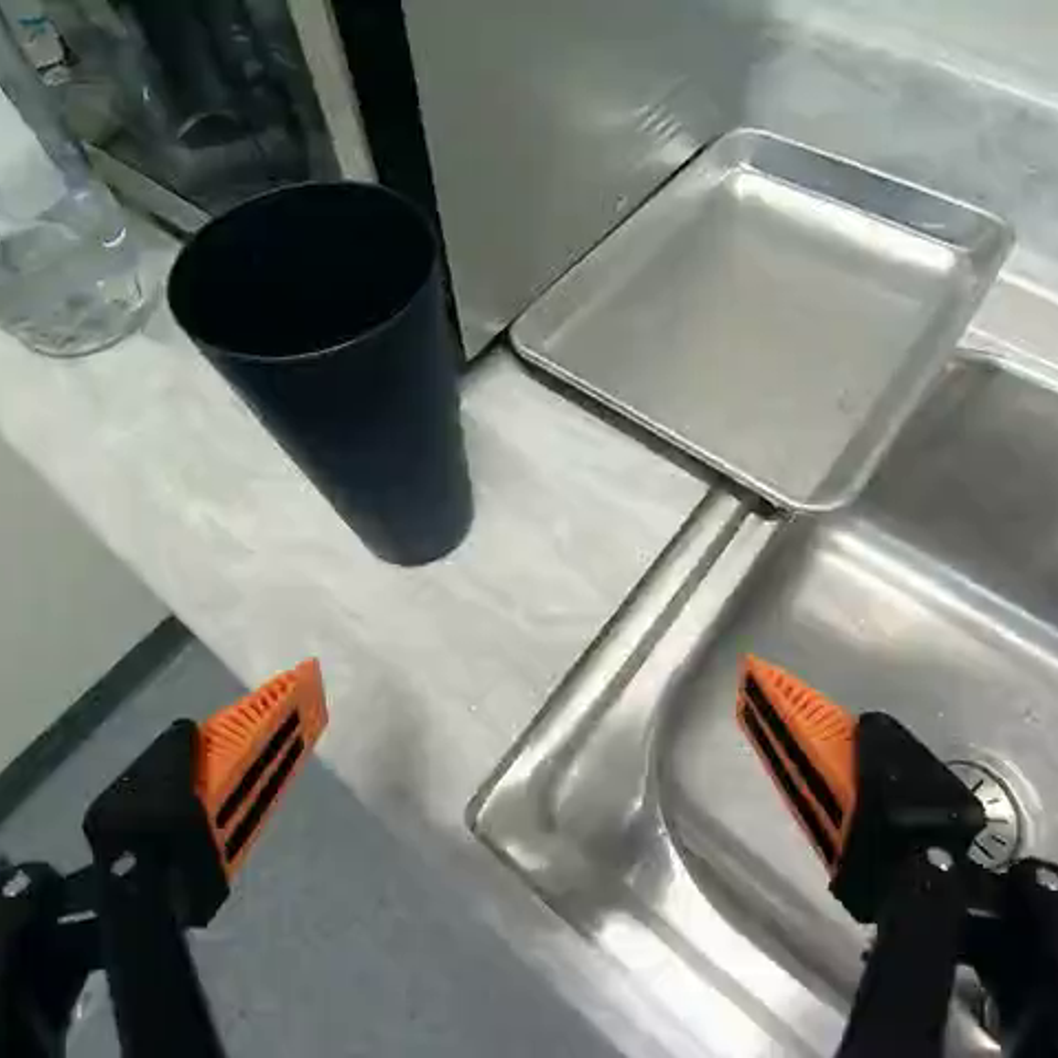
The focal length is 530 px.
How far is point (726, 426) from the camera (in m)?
0.332
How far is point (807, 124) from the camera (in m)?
0.428
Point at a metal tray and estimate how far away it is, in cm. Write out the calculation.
Position in the image: (768, 318)
Edges: (633, 214), (927, 384)
Size in the image = sqrt((927 - 633)**2 + (384 - 214)**2) = 340 px
True size ~ 23.7 cm
Distance from the camera = focal length * true size / size in the image = 530 * 23.7 / 340 = 36.9 cm
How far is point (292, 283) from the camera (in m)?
0.210
